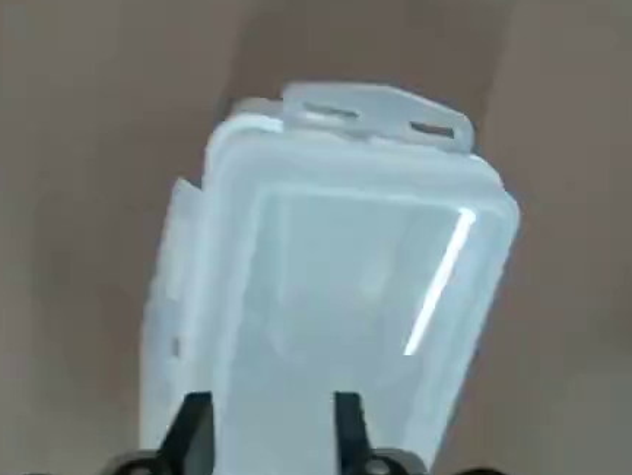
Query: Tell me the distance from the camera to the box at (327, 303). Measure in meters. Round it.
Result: about 0.36 meters
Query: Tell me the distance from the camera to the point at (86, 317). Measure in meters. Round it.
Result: about 0.41 meters
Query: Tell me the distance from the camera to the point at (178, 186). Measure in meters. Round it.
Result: about 0.38 meters
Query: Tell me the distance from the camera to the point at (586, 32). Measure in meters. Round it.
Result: about 0.37 meters
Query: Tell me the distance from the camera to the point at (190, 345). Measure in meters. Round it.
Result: about 0.28 meters
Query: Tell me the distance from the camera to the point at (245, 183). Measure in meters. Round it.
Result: about 0.24 meters
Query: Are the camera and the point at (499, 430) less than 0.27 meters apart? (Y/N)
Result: N
